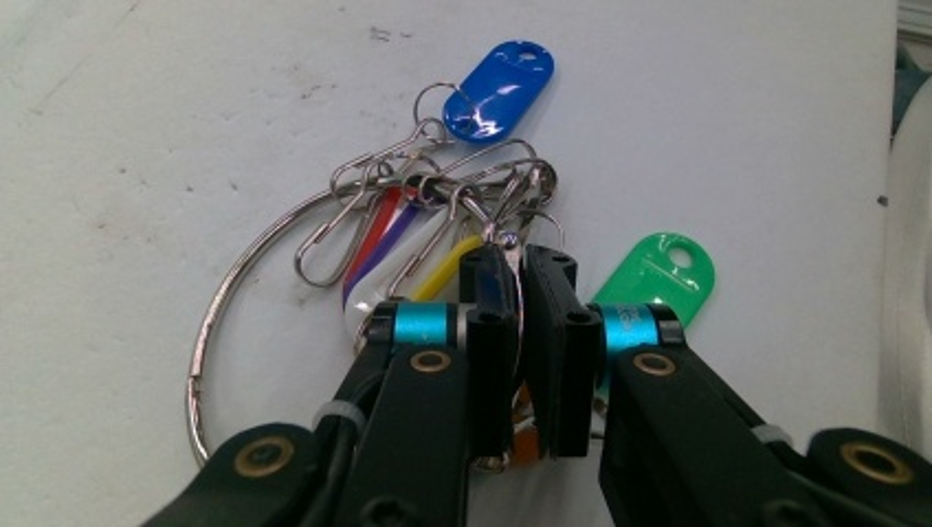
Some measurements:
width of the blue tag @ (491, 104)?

about 2.0 cm

